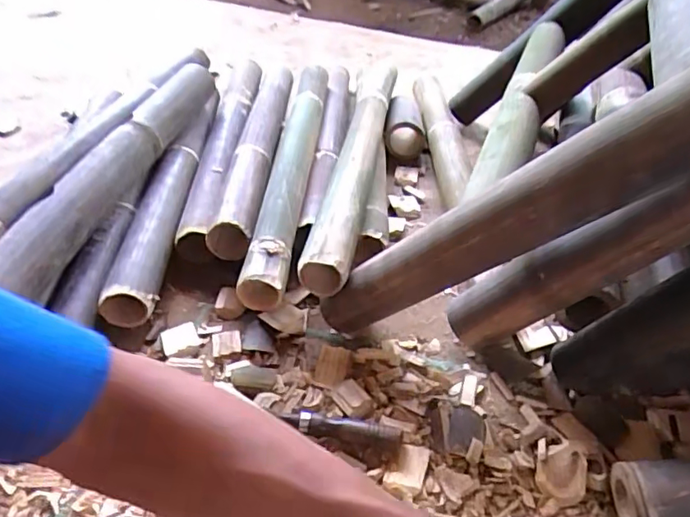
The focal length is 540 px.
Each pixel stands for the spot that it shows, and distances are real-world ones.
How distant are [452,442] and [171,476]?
34.2cm

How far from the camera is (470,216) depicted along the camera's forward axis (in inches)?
20.19

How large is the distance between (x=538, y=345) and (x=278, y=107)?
65.0 centimetres

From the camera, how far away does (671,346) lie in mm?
508

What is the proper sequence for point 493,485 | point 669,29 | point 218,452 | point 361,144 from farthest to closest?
point 361,144 > point 493,485 > point 669,29 > point 218,452

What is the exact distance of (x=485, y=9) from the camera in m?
1.879

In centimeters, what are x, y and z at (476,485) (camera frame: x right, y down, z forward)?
(13.0, 22.6, 53.4)

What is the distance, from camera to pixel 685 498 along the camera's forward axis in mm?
452

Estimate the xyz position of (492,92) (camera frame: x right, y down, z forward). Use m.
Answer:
(0.276, -0.312, 1.008)

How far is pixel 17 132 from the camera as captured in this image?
1.038 meters

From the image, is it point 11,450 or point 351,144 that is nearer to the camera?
point 11,450

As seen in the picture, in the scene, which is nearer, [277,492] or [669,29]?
[277,492]

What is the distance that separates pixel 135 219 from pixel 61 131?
16.50 inches

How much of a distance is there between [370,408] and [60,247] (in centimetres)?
40.7

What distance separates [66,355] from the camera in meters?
0.267

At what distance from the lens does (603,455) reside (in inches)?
21.69

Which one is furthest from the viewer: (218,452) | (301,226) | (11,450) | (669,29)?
(301,226)

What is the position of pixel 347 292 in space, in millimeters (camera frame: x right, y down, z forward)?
(3, 40, 634)

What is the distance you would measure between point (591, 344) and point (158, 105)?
71.0 centimetres

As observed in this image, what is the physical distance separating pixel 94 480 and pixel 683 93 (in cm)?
45.2

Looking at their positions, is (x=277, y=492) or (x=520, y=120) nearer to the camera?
(x=277, y=492)

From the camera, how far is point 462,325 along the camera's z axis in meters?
0.641

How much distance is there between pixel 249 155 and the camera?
0.849m
